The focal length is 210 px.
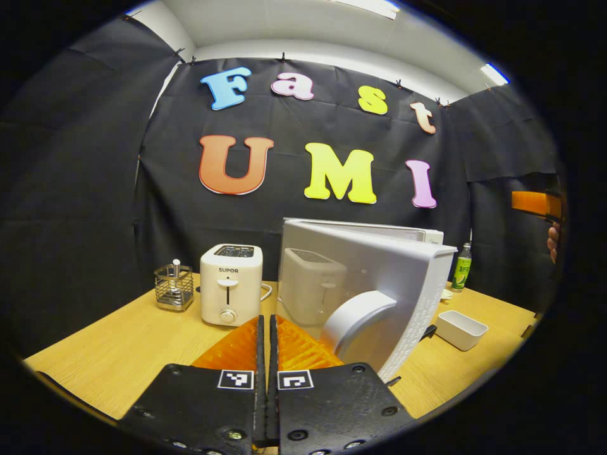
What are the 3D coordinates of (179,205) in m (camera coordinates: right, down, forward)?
(-0.492, -0.106, 0.695)

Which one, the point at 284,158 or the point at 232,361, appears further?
the point at 284,158

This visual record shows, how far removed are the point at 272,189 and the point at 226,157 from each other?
25.2 centimetres

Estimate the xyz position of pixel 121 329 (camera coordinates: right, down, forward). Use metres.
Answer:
(-0.328, 0.221, 0.211)

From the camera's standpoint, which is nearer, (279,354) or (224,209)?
(279,354)

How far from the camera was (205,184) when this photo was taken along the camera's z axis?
0.730 metres

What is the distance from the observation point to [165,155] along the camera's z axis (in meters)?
0.660

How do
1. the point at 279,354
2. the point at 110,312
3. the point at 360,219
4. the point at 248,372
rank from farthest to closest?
the point at 360,219, the point at 110,312, the point at 279,354, the point at 248,372

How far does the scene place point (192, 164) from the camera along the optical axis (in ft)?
2.327

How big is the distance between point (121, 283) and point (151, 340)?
532mm

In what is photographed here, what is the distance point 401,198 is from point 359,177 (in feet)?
0.835

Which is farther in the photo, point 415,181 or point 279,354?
point 415,181

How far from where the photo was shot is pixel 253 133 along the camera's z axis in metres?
0.794

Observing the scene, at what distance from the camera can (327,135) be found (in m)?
0.877

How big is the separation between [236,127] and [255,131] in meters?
0.090

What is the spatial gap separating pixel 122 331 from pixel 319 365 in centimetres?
38.5

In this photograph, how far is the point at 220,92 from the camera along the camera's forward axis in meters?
0.737

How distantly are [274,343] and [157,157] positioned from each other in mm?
910

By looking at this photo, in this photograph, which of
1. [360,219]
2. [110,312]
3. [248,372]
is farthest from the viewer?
[360,219]

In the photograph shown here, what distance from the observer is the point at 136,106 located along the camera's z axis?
0.481 meters

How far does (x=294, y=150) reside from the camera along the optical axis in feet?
2.760

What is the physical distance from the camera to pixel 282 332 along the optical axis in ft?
0.374

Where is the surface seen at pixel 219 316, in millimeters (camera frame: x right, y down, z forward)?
(-156, 199, 332)
